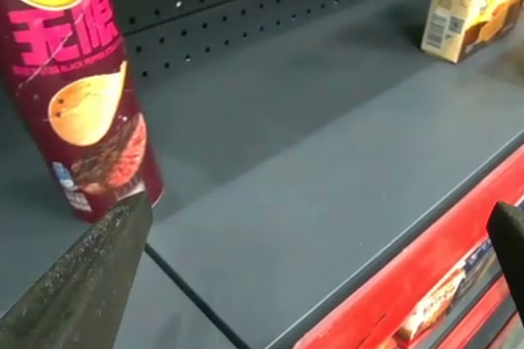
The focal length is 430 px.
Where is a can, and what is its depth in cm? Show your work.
Location: (51, 33)
Edge pixels: (21, 116), (127, 62)
Apparent size = sqrt((127 - 21)^2 + (116 - 62)^2) = 119 px
Physical size ≈ 6.4 cm
Depth = focal length * physical size / apparent size = 430 * 6.4 / 119 = 23.1 cm
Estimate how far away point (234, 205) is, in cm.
29.4
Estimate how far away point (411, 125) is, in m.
0.36
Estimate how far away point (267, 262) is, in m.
0.26
